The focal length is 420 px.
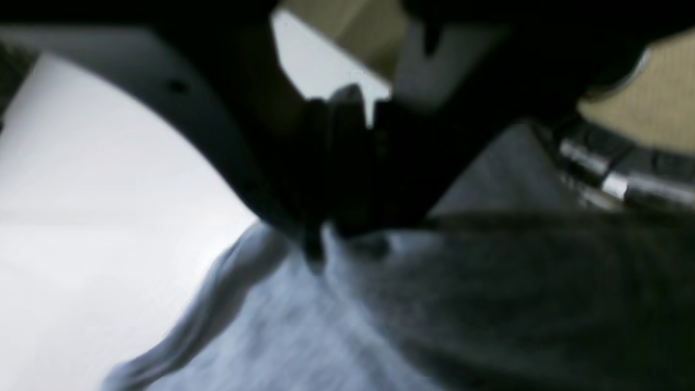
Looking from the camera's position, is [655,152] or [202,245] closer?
[202,245]

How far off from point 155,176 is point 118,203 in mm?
61

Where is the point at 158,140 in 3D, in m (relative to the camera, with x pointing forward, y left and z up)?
(0.421, 0.188, 0.054)

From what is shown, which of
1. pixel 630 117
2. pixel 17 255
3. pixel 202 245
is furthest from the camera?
pixel 630 117

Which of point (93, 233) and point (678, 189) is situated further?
point (678, 189)

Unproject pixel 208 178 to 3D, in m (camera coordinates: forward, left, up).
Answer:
(0.353, 0.116, 0.014)

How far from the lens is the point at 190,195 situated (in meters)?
0.359

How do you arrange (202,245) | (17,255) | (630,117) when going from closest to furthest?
(202,245) < (17,255) < (630,117)

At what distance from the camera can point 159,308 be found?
0.333 meters

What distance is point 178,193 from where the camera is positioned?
369 millimetres

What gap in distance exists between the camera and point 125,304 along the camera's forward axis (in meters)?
0.362

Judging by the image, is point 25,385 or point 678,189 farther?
point 678,189

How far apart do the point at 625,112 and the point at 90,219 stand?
33.97 inches

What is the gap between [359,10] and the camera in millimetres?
1362

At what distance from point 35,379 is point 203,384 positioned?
27.0cm

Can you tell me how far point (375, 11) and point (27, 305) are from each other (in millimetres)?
1171

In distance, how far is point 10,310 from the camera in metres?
0.496

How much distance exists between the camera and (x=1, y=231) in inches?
23.84

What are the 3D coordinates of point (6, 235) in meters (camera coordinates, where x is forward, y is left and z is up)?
(0.584, 0.472, -0.056)

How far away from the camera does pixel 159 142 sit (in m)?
0.419

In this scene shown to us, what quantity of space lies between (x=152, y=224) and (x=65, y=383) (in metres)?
0.164

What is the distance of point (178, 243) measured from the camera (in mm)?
348

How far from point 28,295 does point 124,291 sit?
0.202 metres
